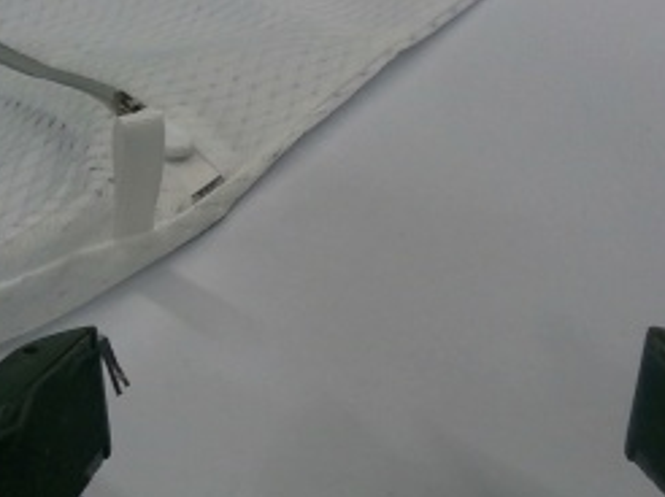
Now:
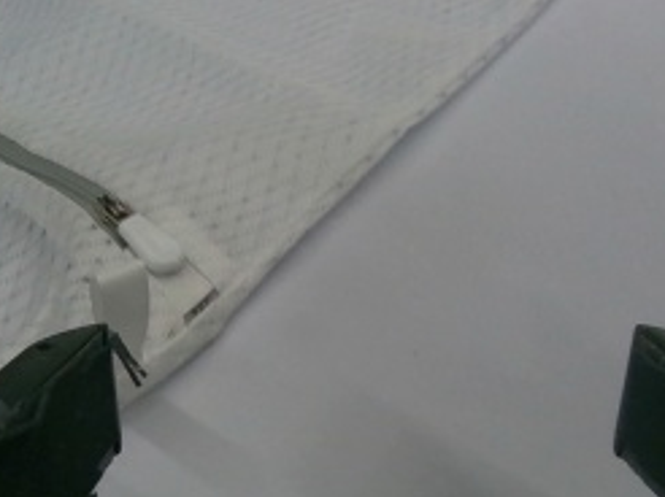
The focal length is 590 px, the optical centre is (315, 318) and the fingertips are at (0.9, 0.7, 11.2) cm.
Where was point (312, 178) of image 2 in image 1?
[311, 88]
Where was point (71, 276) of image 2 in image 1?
[90, 154]
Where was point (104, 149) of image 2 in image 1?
[118, 62]
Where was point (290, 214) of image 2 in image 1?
[291, 117]
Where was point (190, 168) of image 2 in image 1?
[199, 76]
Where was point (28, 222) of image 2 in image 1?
[48, 119]
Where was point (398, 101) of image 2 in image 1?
[392, 27]
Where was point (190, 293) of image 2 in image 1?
[198, 176]
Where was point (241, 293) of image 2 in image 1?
[245, 182]
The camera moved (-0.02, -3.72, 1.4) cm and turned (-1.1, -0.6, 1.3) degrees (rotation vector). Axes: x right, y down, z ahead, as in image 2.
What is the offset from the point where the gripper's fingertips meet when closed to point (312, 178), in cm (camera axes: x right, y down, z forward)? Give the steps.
In image 1: (311, 88)
Lens distortion: small
With the camera's turn undone = (311, 88) rotated by (1.1, 0.6, -1.3) degrees = (312, 75)
Parallax in y = 75 - 178 = -103 px
Pixels from centre = 75 - 318 = -243 px
Depth = (focal length · move down - pixels from centre · move ahead) / parallax = (590 · (-3.72) - (-243) · 1.4) / (-103) = (-2194.8 - (-340.2)) / (-103) = -1854.6 / (-103) = 18.0 cm
Right of the camera = (x - centre x) · depth / focal length = (312 - 315) · 18.0 / 590 = -0.1 cm
Down from the camera = (y - centre y) · depth / focal length = (178 - 318) · 18.0 / 590 = -4.3 cm
Offset = (right, down, depth) - fingertips = (-0.1, -4.3, 18.0) - (0.9, 0.7, 11.2) = (-1.0, -5.0, 6.8) cm
Is that point where the fingertips would close? no
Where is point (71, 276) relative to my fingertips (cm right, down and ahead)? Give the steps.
In image 1: (90, 154)
Lens distortion: small
With the camera's turn undone = (90, 154) rotated by (1.1, 0.6, -1.3) degrees = (92, 148)
Parallax in y = 148 - 276 = -128 px
Pixels from centre = 148 - 318 = -170 px
Depth = (focal length · move down - pixels from centre · move ahead) / parallax = (590 · (-3.72) - (-170) · 1.4) / (-128) = (-2194.8 - (-238)) / (-128) = -1956.8 / (-128) = 15.3 cm
Right of the camera = (x - centre x) · depth / focal length = (71 - 315) · 15.3 / 590 = -6.3 cm
Down from the camera = (y - centre y) · depth / focal length = (276 - 318) · 15.3 / 590 = -1.1 cm
Offset = (right, down, depth) - fingertips = (-6.3, -1.1, 15.3) - (0.9, 0.7, 11.2) = (-7.2, -1.8, 4.1) cm
Is that point where the fingertips would close? no
